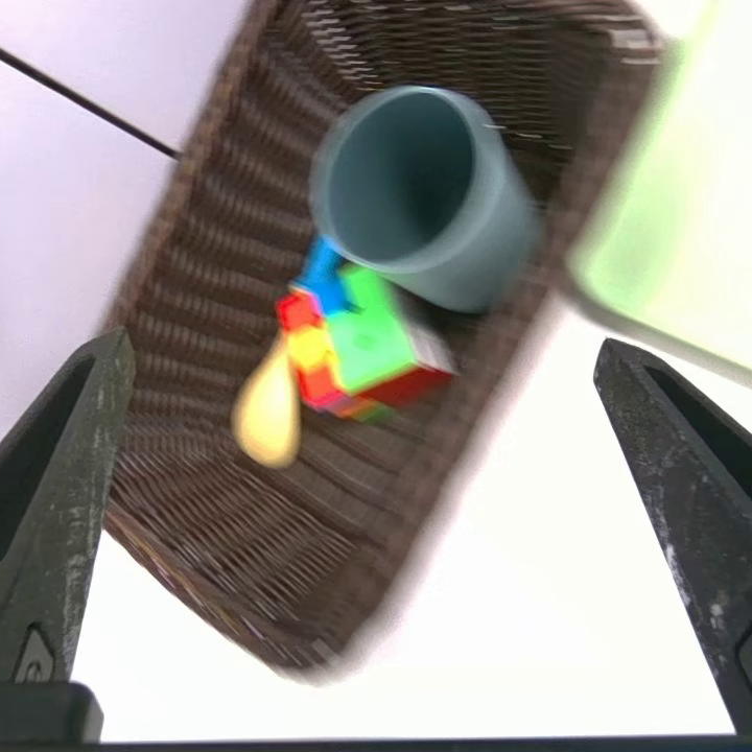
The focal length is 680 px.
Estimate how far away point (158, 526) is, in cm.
32.9
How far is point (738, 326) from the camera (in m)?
0.29
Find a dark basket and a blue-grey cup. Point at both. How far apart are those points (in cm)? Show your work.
Dark basket: at (273, 544), depth ≈ 34.5 cm
Blue-grey cup: at (426, 212), depth ≈ 34.5 cm
Difference across the image ≈ 18.7 cm
Depth difference = 34.5 − 34.5 = 0.0 cm
Distance = √(difference across the image² + depth difference²) = √(18.7² + 0.0²) = 18.7 cm
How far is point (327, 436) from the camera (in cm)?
38.2
